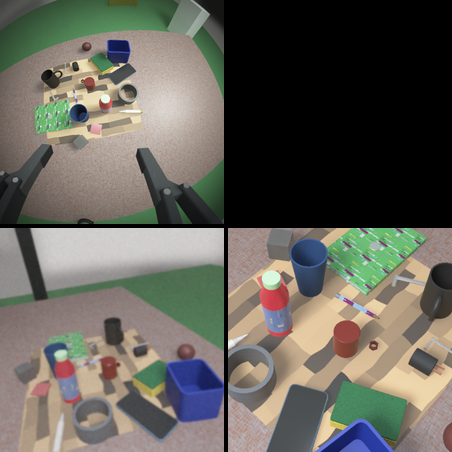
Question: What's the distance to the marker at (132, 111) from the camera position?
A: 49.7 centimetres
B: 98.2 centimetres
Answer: A

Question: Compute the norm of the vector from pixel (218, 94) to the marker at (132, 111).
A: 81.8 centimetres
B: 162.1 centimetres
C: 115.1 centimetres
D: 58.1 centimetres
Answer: A

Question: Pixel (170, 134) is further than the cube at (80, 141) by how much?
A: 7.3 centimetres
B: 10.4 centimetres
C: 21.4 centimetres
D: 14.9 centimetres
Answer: A

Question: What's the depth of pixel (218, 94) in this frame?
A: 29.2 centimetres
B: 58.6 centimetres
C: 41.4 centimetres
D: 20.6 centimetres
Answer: B

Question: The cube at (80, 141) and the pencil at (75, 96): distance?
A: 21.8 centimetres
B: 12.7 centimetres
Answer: A

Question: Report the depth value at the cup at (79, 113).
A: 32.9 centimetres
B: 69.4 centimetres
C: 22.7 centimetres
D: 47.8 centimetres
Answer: D

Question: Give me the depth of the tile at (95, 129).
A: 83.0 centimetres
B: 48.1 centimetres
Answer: B

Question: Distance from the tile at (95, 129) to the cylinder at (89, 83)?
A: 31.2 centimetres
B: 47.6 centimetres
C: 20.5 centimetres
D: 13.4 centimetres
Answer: C

